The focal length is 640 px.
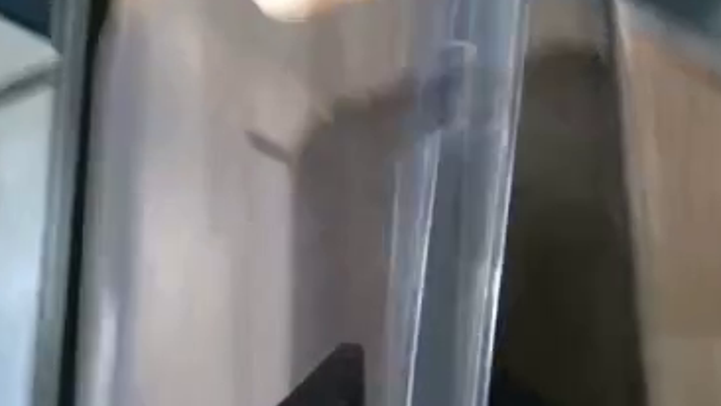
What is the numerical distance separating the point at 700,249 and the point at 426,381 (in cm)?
11.1

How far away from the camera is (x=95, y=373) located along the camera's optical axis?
0.911 feet

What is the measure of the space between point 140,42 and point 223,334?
14.8 centimetres

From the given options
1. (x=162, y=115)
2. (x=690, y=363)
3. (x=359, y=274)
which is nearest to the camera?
(x=690, y=363)

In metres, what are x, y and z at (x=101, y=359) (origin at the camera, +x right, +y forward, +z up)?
(-0.116, 0.278, -0.070)

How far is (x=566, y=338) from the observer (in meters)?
0.18

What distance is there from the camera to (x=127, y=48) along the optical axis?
1.019 ft

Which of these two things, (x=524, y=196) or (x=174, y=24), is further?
(x=174, y=24)

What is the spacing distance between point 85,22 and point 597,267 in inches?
11.01

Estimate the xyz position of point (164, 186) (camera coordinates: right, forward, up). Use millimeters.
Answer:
(-86, 282, 7)

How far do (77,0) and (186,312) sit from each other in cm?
18.6

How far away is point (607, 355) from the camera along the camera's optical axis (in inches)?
6.73

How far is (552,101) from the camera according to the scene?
19.7 cm

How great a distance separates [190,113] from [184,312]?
8.7 cm

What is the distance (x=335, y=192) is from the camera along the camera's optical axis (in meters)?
0.24

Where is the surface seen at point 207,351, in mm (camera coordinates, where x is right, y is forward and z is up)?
(-61, 250, -59)

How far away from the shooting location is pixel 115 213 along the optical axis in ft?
0.96

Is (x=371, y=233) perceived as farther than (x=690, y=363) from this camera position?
Yes

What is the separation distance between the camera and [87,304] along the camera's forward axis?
0.29 meters

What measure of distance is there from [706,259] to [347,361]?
116 mm

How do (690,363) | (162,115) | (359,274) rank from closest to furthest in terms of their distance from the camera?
(690,363)
(359,274)
(162,115)

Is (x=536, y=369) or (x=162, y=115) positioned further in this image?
(x=162, y=115)

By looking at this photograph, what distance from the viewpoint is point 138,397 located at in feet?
0.86
